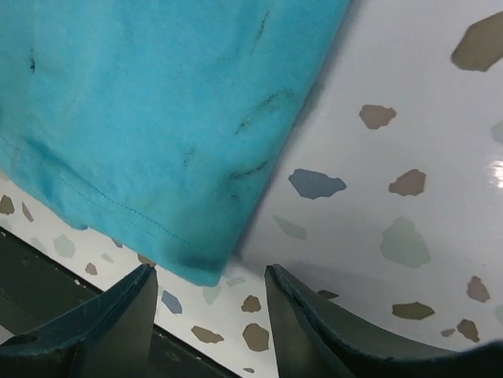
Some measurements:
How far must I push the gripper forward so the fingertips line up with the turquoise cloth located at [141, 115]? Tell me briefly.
Estimated 4.5 cm.
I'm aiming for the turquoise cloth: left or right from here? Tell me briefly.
For the turquoise cloth, it's left.
